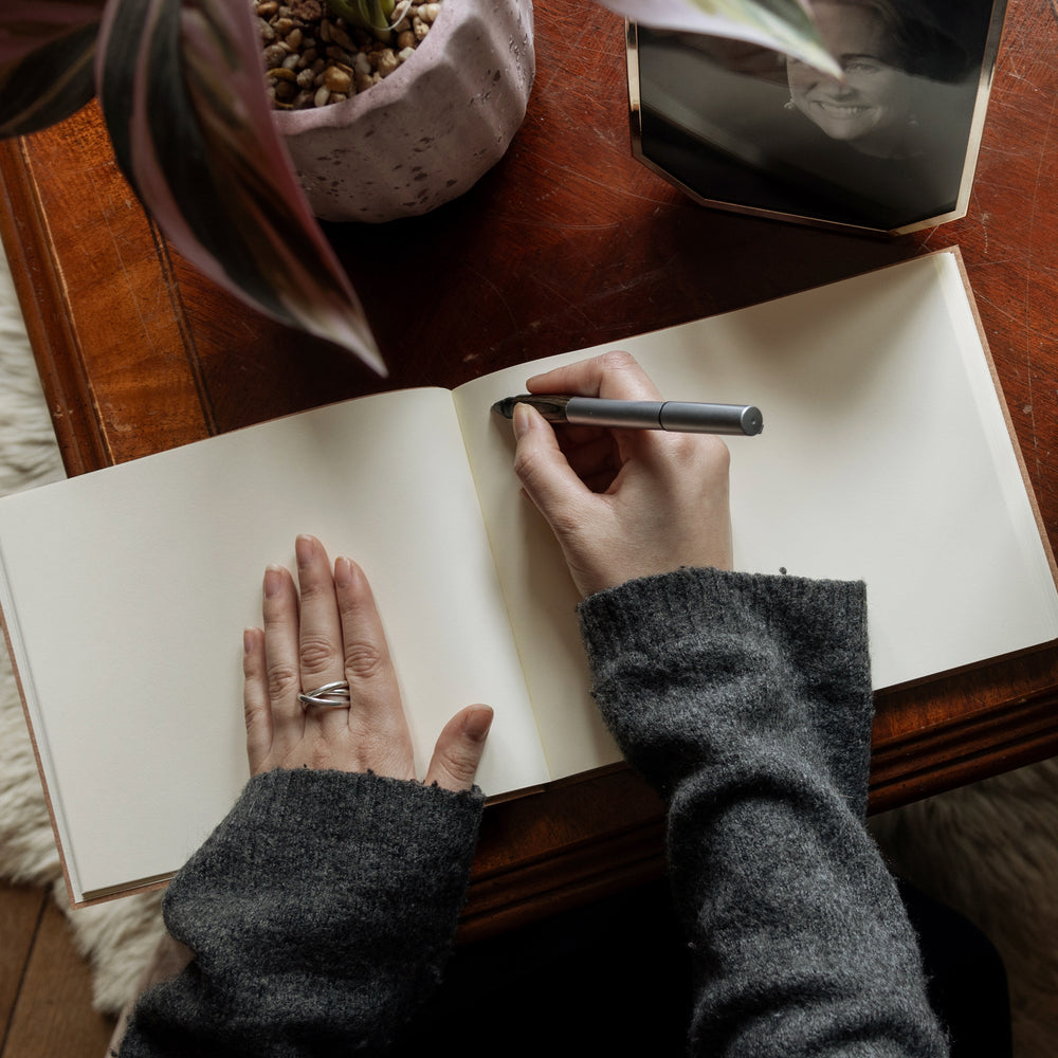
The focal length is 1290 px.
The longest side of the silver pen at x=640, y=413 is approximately 13.0 cm.
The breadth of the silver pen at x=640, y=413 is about 1.3 cm.
